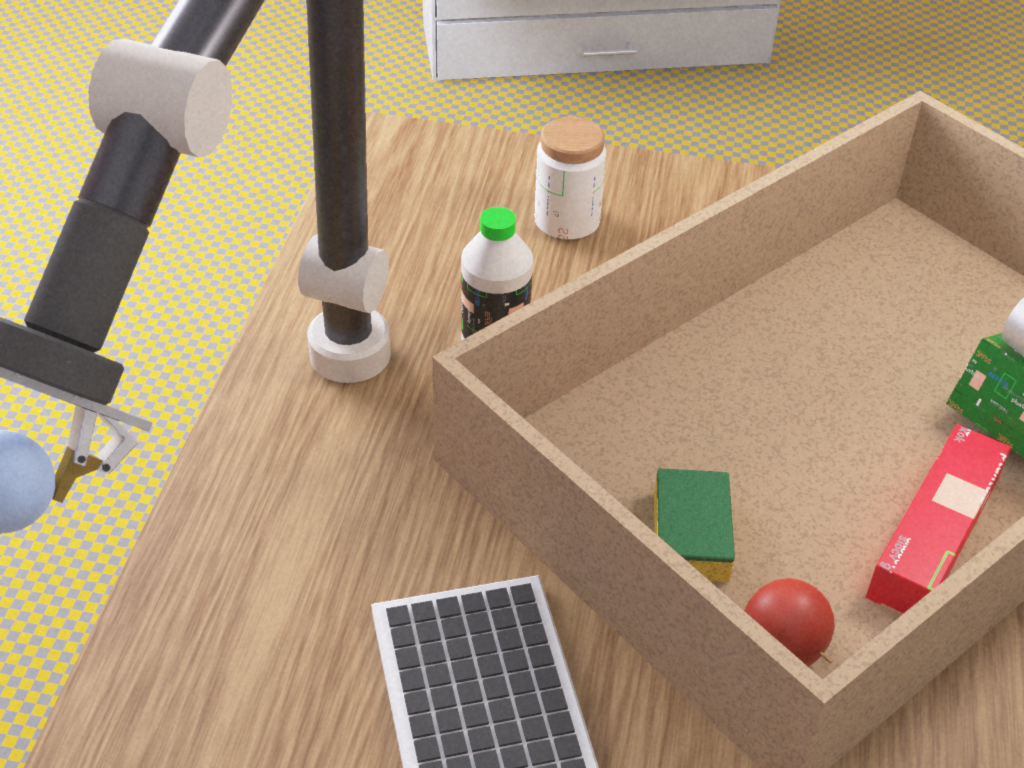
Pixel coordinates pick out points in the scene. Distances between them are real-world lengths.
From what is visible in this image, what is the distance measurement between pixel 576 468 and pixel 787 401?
0.296 metres

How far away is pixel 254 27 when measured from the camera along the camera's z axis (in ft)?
9.459

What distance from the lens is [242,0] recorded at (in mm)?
828

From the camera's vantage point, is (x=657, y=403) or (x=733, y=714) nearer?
(x=733, y=714)

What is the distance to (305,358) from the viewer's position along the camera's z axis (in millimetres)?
1262

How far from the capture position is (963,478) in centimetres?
111.9

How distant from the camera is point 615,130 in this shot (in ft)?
8.715

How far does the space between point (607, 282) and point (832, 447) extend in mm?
238

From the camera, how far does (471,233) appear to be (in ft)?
4.571

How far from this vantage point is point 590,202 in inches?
53.45

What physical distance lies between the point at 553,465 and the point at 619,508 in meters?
0.061

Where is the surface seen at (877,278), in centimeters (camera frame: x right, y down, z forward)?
(35.1, -10.1, 135.5)

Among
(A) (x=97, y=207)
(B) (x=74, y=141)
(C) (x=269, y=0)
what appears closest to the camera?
(A) (x=97, y=207)

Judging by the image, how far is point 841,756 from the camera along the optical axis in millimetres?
989

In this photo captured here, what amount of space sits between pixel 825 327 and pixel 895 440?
0.479ft

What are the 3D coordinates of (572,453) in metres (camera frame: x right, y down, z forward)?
(0.051, 0.058, 1.185)

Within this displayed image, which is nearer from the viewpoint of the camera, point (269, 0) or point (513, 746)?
point (513, 746)
